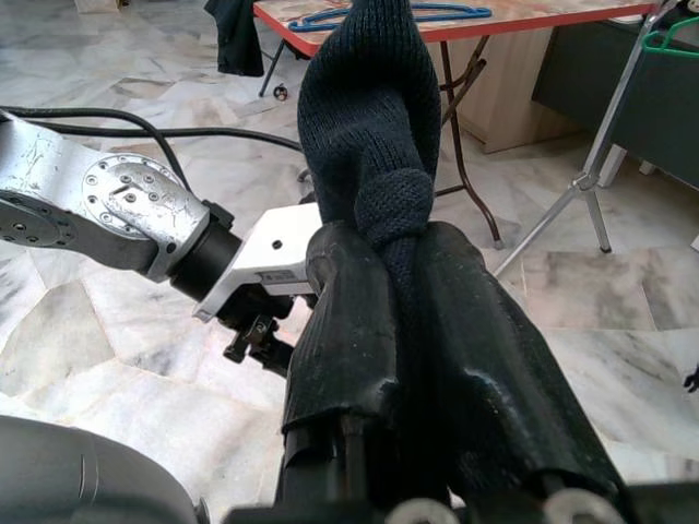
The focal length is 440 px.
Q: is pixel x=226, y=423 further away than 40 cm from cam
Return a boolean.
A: True
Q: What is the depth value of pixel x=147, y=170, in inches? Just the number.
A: 9.8
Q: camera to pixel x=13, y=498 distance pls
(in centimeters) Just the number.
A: 28.9
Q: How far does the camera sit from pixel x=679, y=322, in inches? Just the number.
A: 44.4
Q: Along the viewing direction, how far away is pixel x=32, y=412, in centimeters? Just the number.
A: 94.9
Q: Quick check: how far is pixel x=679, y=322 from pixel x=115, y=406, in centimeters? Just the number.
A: 138.8
